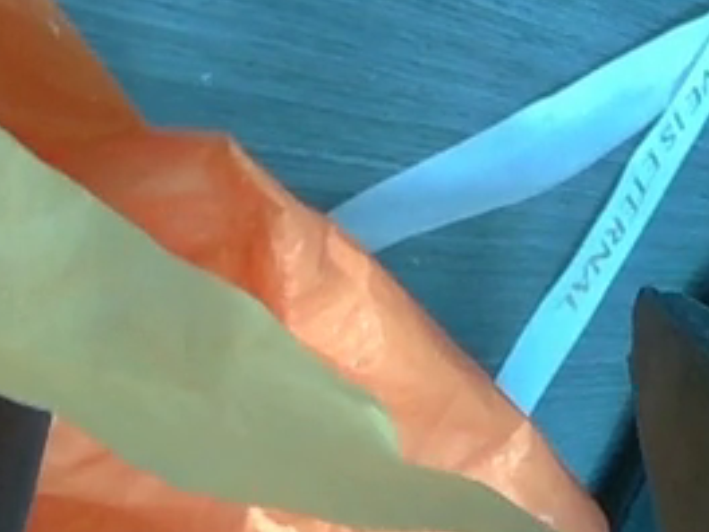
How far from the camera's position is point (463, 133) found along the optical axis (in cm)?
30.6

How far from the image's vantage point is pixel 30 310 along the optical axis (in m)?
0.122

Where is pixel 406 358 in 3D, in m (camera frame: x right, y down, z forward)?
(0.010, 0.018, 0.228)

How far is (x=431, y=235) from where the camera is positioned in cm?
30.9

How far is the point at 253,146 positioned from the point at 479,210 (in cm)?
8.3

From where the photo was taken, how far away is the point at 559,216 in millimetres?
345

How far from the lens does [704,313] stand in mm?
135

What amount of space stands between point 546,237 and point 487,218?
29 mm

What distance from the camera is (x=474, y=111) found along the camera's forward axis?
306mm

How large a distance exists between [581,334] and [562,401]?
0.022 metres

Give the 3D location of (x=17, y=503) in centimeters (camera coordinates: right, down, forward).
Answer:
(-3.9, 2.7, 13.6)

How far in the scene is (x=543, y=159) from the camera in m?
0.331

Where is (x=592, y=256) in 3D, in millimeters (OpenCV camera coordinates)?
(74, -3, 360)

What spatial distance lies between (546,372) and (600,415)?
0.041 metres

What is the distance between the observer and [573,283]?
0.359m

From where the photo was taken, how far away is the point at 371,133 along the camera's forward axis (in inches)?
11.17

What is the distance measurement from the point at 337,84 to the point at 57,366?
6.23 inches
